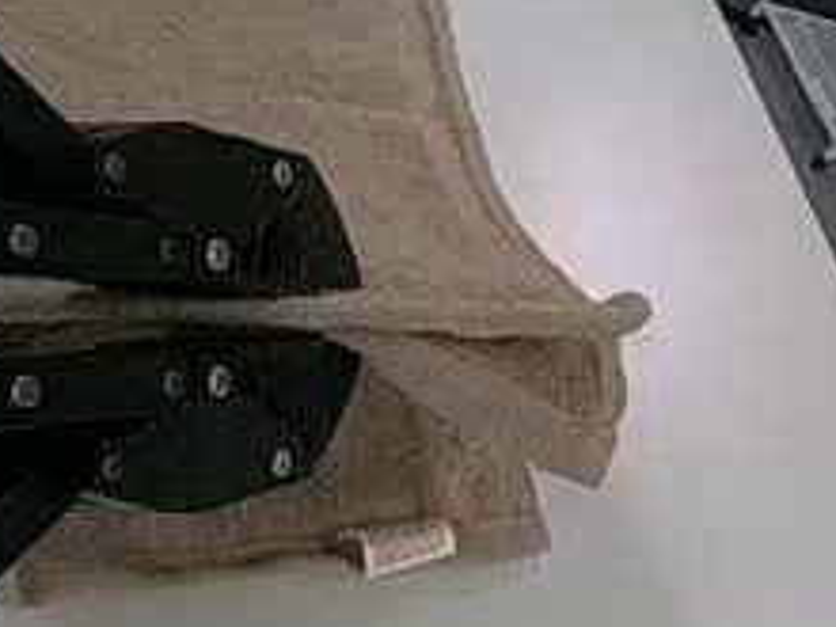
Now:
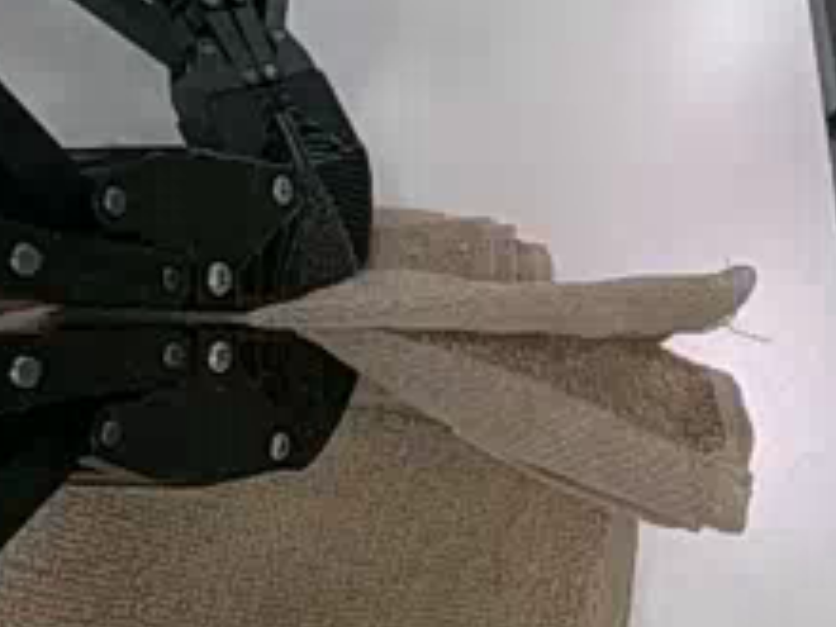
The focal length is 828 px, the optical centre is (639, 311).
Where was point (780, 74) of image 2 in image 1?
out of view
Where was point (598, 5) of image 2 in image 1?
out of view
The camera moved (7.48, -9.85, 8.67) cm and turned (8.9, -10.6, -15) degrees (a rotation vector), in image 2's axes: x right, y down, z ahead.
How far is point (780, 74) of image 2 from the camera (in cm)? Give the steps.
In image 1: out of view, so can't triangulate
Estimated depth ≈ 59.9 cm
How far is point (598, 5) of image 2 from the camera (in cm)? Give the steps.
In image 1: out of view, so can't triangulate
Estimated depth ≈ 53.8 cm
